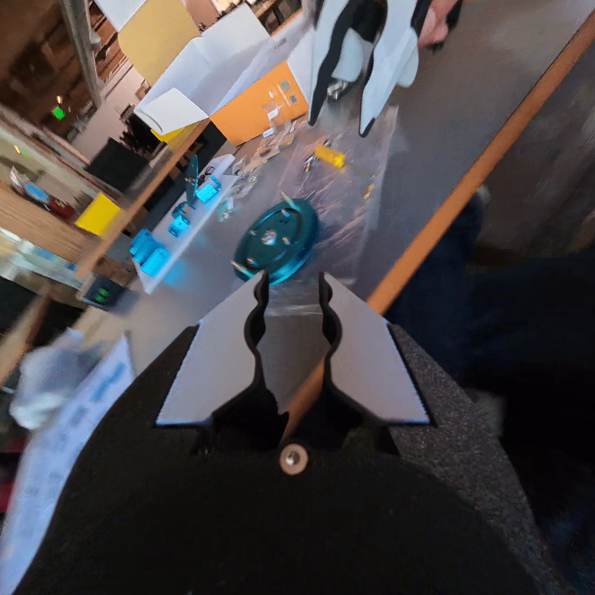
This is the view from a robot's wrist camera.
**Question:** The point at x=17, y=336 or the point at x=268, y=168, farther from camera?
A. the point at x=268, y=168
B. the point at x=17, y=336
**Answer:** B

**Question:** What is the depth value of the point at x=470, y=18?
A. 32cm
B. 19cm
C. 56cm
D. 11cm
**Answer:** A

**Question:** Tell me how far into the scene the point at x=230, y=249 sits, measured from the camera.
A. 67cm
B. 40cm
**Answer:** B

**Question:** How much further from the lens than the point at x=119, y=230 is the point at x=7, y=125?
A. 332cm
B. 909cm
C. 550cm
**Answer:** A

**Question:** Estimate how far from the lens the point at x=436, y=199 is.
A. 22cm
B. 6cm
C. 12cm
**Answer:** A

